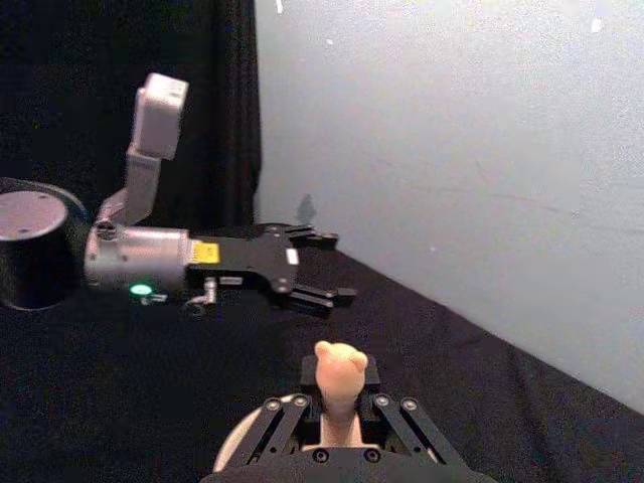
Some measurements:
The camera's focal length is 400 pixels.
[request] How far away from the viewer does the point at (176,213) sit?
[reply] Approx. 941 millimetres
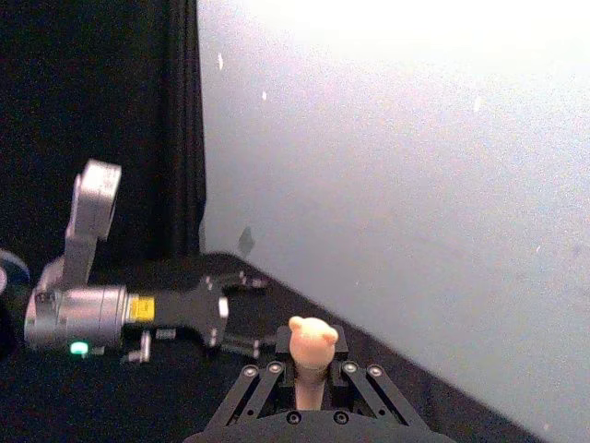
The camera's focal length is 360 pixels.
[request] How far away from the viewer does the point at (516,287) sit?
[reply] Approx. 415 millimetres
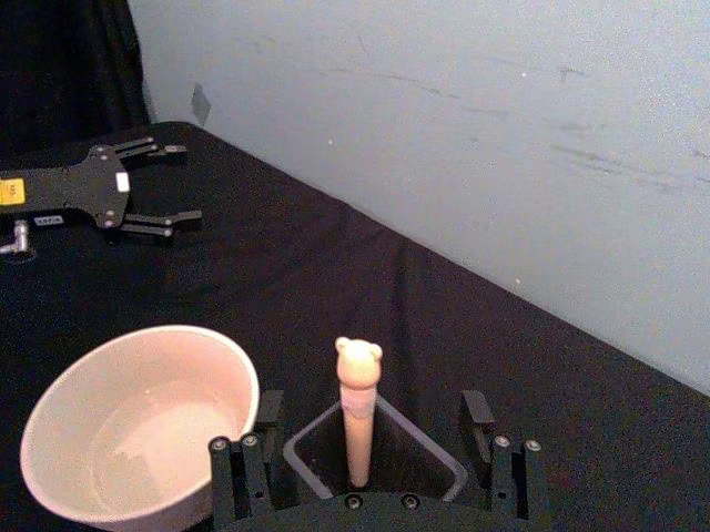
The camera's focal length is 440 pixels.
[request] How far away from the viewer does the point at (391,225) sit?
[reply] Approx. 564 millimetres
